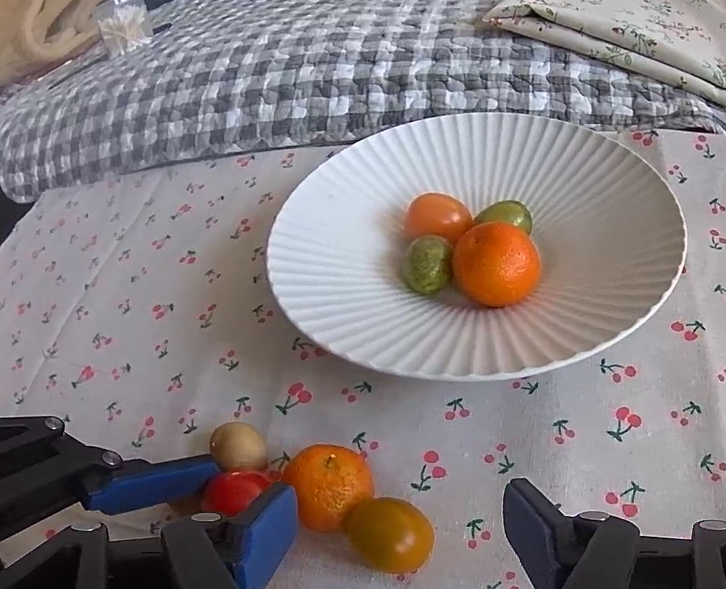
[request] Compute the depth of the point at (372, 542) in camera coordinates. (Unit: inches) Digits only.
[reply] 7.4
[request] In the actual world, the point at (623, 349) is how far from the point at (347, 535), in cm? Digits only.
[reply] 15.8
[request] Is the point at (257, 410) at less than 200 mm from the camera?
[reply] no
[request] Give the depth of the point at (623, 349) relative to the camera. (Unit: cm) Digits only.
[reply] 24.7
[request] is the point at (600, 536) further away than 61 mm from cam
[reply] yes
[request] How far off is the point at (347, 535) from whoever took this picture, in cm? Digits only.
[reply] 19.5
